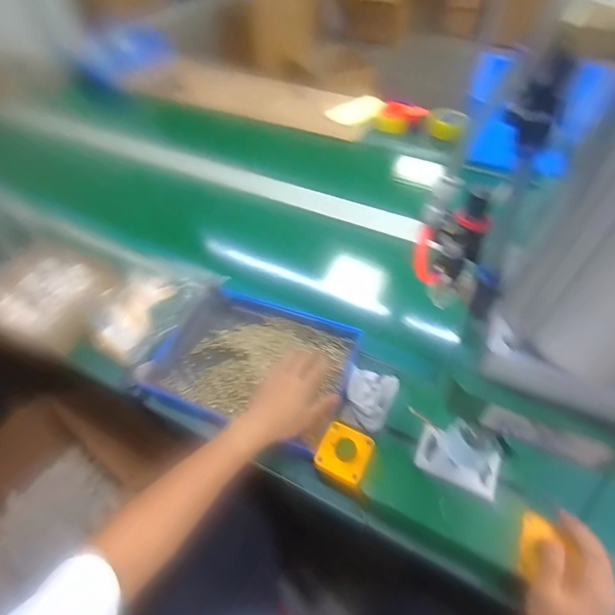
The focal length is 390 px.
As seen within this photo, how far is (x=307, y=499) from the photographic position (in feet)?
2.563

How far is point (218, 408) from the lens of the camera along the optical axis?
62.9cm

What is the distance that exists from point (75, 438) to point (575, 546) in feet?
4.407

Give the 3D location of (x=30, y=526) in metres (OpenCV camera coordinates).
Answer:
(-0.840, 0.666, 1.173)

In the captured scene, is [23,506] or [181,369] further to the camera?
[23,506]

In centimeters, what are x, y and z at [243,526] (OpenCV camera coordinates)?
(-12.7, 43.7, 77.2)

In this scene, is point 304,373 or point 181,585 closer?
point 304,373

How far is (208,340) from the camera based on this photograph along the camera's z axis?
0.717m

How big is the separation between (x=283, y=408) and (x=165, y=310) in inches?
14.93

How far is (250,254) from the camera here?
4.716 ft

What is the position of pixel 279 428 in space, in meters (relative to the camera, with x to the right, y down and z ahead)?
(-0.039, 0.166, 0.531)

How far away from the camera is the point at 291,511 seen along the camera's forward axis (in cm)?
77.6

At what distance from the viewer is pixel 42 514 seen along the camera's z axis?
3.914ft

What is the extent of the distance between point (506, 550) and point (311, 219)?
1136mm

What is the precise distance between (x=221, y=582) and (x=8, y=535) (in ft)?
2.774

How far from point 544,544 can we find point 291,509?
1.539 ft

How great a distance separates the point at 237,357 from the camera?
2.289ft

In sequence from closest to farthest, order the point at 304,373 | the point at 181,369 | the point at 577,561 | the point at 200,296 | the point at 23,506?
the point at 577,561, the point at 304,373, the point at 181,369, the point at 200,296, the point at 23,506

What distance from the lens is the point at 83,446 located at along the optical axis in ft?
4.126

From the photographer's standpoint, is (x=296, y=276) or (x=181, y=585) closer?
(x=181, y=585)

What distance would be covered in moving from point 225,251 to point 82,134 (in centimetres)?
60.7

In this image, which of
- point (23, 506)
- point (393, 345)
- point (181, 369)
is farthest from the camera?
point (23, 506)

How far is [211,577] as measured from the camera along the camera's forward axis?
0.735 meters
